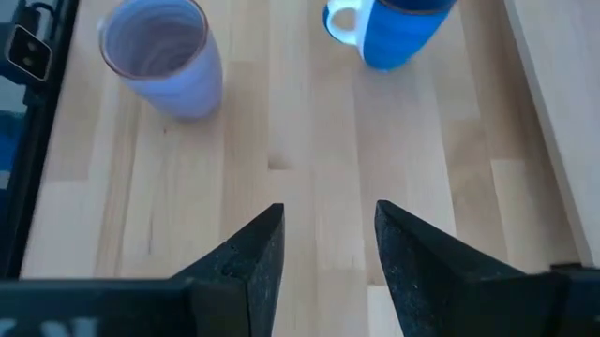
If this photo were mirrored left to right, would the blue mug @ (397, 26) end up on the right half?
no

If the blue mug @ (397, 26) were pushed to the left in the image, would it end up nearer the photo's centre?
yes

